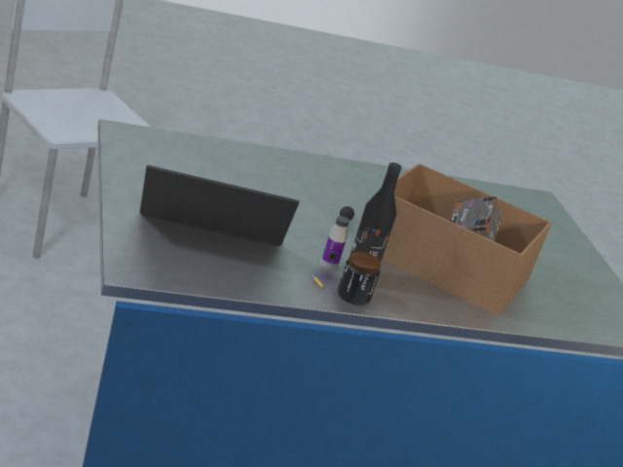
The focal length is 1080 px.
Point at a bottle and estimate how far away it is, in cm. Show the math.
Location: (379, 217)
Opposite edges: (367, 252), (396, 163)
Apparent size = √((396 − 367)² + (252 − 163)²) = 94 px
True size ≈ 22.2 cm
Depth = focal length × true size ÷ apparent size = 1080 × 22.2 ÷ 94 = 255.1 cm
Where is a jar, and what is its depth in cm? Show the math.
Location: (359, 277)
Opposite edges: (350, 303), (367, 253)
Apparent size = √((367 − 350)² + (303 − 253)²) = 53 px
True size ≈ 11.9 cm
Depth = focal length × true size ÷ apparent size = 1080 × 11.9 ÷ 53 = 242.5 cm
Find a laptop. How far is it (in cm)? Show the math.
Location: (216, 206)
Opposite edges: (143, 189), (290, 223)
Apparent size = √((290 − 143)² + (223 − 189)²) = 151 px
True size ≈ 34.6 cm
Depth = focal length × true size ÷ apparent size = 1080 × 34.6 ÷ 151 = 247.5 cm
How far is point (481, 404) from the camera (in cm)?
215.5
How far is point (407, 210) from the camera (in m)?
2.615
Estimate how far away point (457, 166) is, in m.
5.584
